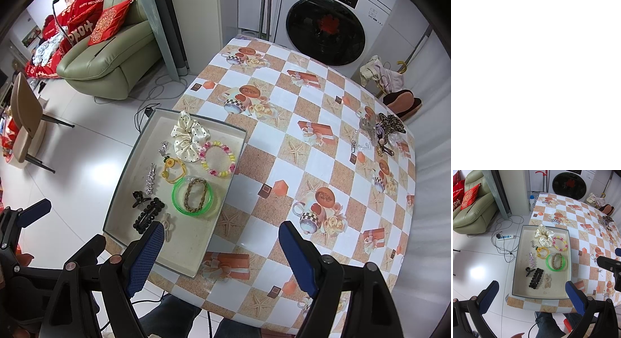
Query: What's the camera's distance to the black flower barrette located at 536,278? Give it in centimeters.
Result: 28.2
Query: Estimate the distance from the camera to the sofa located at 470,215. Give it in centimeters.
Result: 54.1
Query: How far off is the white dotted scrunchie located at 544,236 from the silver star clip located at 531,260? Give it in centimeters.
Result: 10.8
